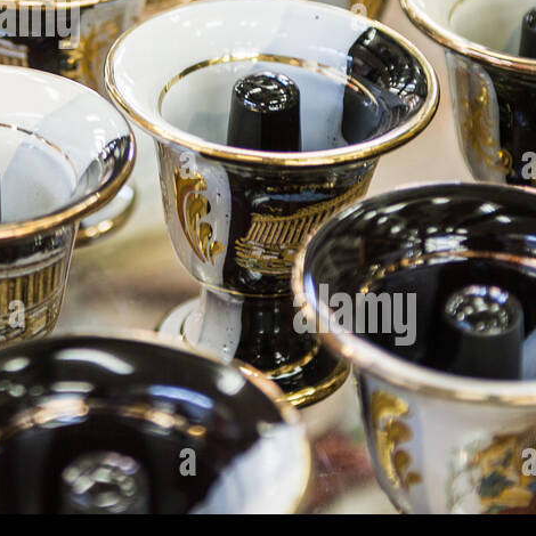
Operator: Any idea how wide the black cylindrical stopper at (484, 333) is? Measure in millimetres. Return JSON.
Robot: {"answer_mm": 19}
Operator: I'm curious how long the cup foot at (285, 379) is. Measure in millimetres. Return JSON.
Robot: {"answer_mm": 45}
